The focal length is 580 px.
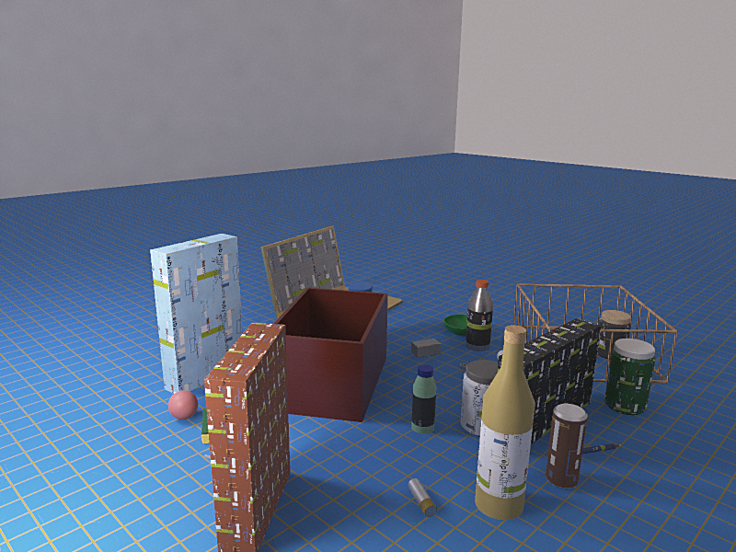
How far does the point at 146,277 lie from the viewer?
6.690 feet

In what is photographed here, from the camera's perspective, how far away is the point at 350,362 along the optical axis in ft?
3.69

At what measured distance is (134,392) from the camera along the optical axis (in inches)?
49.75

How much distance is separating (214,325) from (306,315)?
0.23 m

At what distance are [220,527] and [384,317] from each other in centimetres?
64.7

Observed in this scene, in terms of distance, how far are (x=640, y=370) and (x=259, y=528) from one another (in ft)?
2.59

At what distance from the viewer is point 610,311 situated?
4.803 ft

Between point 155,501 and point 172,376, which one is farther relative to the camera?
point 172,376

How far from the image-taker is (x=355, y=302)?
4.606 feet

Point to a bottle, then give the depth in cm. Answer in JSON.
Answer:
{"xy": [505, 434], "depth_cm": 85.6}

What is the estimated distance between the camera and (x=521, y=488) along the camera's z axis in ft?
2.92

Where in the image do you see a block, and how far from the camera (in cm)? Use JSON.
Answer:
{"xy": [425, 348], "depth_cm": 144.5}

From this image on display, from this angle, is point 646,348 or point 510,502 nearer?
point 510,502

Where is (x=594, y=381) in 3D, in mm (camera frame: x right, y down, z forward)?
(517, 240, 1333)

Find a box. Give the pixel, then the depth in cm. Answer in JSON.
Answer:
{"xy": [196, 307], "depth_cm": 124.2}

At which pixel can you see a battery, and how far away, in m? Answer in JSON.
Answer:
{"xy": [422, 498], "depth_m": 0.915}

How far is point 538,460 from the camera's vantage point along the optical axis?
3.433ft

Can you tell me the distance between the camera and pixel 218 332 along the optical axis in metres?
1.31

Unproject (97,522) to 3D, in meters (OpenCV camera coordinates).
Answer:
(-0.409, 0.372, 0.884)

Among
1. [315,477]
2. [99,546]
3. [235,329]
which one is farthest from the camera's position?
[235,329]

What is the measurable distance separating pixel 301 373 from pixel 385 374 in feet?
0.88
